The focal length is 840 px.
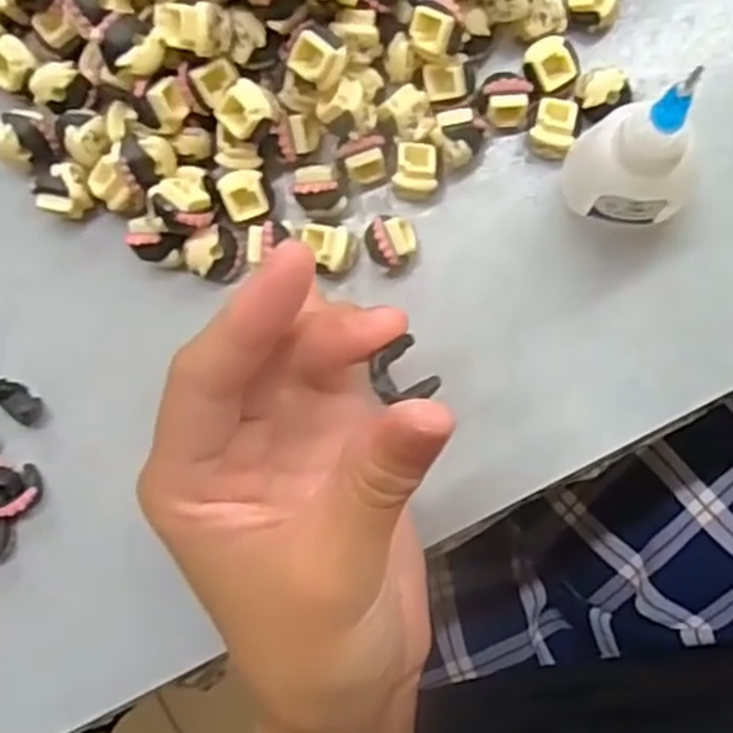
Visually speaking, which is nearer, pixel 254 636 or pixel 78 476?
pixel 254 636

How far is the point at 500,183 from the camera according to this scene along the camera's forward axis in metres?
0.256

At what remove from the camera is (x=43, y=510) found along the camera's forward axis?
0.905 ft

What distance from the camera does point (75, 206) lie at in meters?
0.263

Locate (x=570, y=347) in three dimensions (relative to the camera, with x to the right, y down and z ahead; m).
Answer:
(0.063, -0.006, 0.252)

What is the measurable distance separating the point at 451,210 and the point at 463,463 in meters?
0.078

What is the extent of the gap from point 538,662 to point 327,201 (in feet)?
0.844

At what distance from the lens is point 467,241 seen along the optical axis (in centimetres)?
25.8

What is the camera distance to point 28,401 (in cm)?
27.2

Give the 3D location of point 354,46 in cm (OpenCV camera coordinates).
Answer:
(-0.2, -9.1, 24.2)

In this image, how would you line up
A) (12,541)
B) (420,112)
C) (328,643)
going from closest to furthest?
(328,643) < (420,112) < (12,541)

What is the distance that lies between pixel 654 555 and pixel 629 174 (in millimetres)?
218

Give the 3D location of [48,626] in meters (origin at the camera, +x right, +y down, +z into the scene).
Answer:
(-0.097, 0.081, 0.277)

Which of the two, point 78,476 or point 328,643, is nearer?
point 328,643

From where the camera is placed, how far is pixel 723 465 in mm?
359

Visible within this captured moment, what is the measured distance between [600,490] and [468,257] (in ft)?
0.531

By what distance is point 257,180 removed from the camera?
0.256 meters

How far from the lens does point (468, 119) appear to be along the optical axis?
0.244m

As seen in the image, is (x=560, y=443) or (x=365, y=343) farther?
(x=560, y=443)

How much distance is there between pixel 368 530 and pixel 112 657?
126mm

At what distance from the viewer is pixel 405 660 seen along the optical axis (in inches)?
9.04

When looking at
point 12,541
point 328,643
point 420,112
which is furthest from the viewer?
point 12,541

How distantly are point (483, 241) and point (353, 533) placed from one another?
0.109 meters
